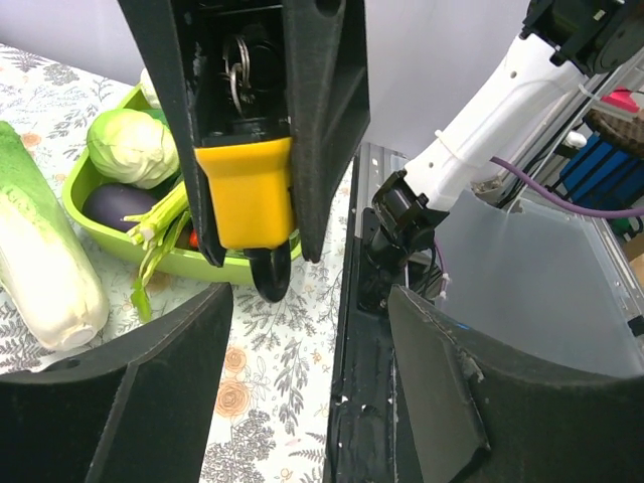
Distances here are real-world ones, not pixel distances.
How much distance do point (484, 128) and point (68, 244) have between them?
44.3 centimetres

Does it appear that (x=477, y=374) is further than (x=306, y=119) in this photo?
No

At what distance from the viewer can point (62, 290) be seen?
360mm

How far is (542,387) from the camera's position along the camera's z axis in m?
0.052

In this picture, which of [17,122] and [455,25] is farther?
[455,25]

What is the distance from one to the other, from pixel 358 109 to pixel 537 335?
0.565 m

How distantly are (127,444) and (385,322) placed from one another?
0.481m

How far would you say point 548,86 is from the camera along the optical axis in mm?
371

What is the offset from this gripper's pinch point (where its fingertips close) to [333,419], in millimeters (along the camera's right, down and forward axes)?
(22, 170, 276)

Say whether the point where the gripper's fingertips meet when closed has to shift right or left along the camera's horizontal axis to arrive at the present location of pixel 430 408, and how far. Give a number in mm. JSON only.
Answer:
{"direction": "right", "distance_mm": 31}

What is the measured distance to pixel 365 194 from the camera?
0.686 metres

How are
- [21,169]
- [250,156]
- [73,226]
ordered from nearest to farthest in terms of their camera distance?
[250,156], [21,169], [73,226]

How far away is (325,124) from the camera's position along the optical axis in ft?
0.417

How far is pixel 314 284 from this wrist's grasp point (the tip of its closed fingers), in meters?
0.384

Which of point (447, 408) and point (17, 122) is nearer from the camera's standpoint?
point (447, 408)

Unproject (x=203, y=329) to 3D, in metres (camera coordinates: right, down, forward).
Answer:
(-0.032, 0.024, 0.113)

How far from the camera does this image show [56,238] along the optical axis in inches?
15.30

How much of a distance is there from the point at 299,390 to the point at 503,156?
0.567 meters

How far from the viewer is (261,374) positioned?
432 mm

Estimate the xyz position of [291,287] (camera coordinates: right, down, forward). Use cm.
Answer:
(-3.0, 5.5, 51.7)

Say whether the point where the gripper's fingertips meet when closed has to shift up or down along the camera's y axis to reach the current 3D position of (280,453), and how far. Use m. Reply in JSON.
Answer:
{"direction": "down", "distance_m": 0.187}

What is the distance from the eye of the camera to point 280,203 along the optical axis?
12.7 cm

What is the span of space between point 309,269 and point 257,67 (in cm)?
41.6

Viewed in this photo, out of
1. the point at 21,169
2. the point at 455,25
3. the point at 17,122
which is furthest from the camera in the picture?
the point at 455,25

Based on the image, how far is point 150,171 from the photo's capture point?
17.30 inches

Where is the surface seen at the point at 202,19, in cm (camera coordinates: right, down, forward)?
(-3.9, -7.8, 13.6)

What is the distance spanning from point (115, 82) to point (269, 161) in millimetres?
713
